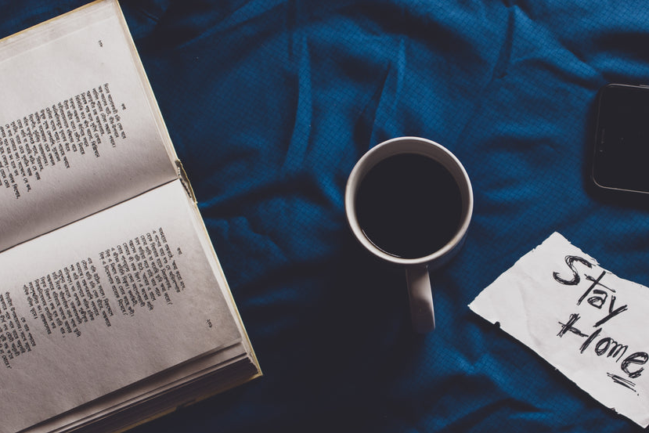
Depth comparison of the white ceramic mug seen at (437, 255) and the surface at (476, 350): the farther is the surface at (476, 350).
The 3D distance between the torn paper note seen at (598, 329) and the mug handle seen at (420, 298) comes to 6 in.
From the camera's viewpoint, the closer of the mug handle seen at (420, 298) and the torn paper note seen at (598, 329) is the mug handle.
